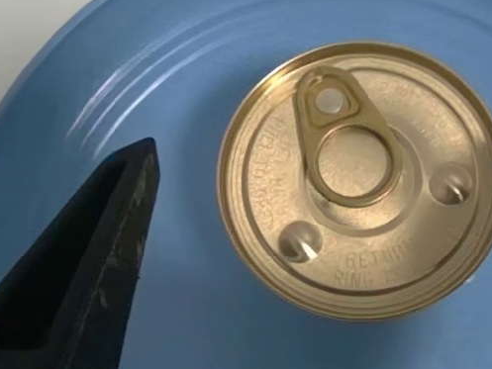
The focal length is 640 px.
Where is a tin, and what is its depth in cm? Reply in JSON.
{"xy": [364, 160], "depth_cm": 15.2}
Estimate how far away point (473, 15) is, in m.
0.19
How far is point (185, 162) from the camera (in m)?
0.20
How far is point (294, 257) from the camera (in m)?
0.15
